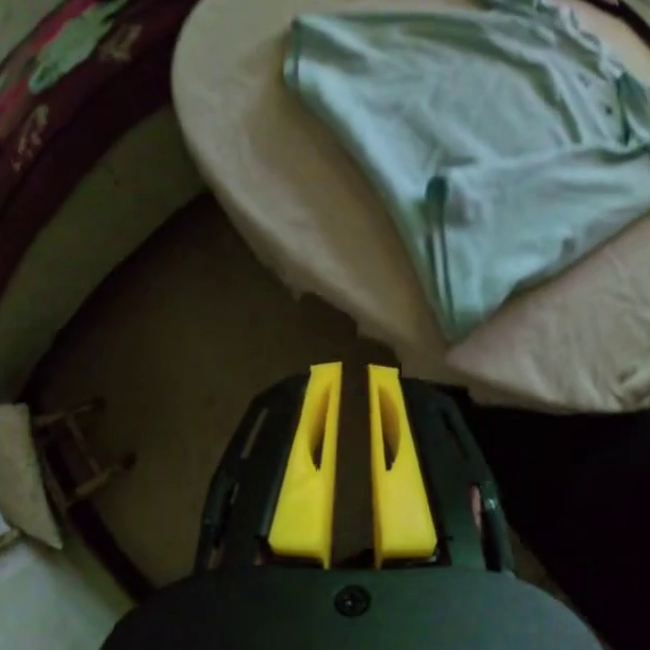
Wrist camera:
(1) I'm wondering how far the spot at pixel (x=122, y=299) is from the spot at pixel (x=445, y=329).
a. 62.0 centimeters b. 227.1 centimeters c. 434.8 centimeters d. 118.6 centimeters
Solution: d. 118.6 centimeters
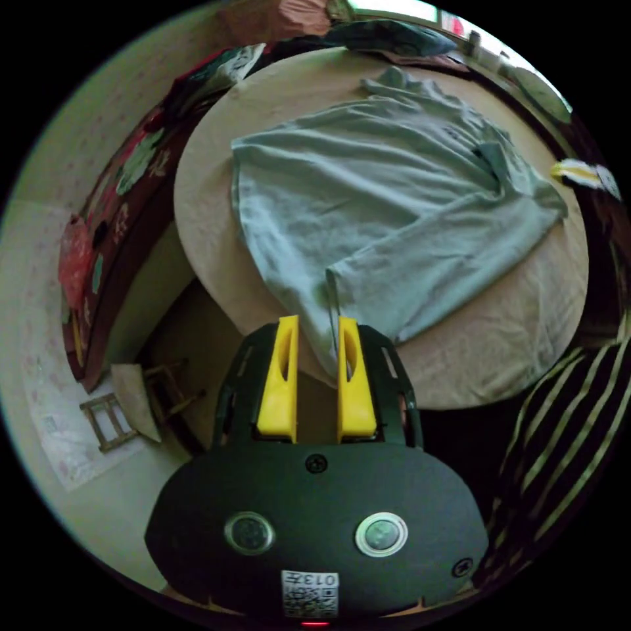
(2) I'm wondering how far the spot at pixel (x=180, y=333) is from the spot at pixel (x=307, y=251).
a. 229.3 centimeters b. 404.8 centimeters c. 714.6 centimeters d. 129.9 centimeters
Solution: d. 129.9 centimeters
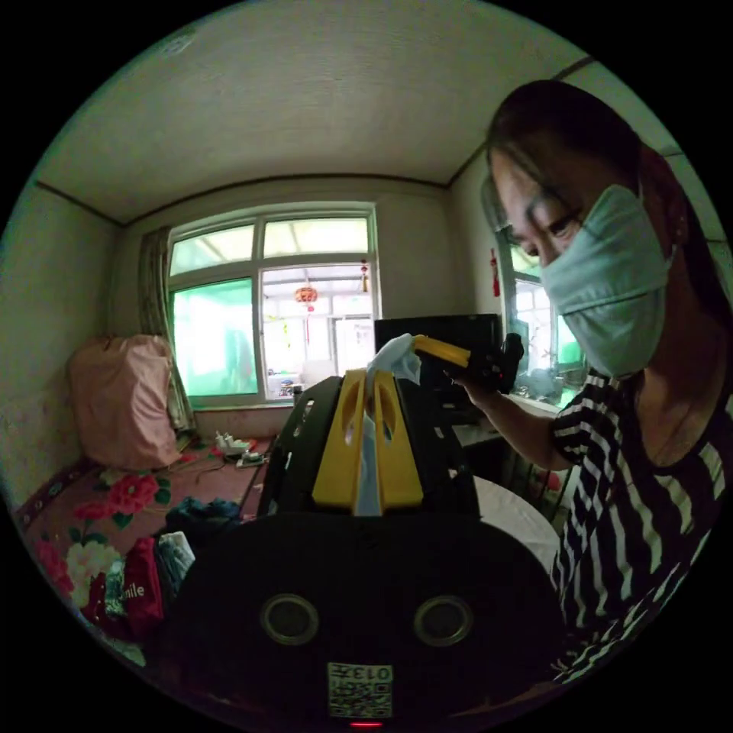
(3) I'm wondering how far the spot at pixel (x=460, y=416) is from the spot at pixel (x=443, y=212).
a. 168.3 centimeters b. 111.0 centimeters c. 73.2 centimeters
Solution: a. 168.3 centimeters
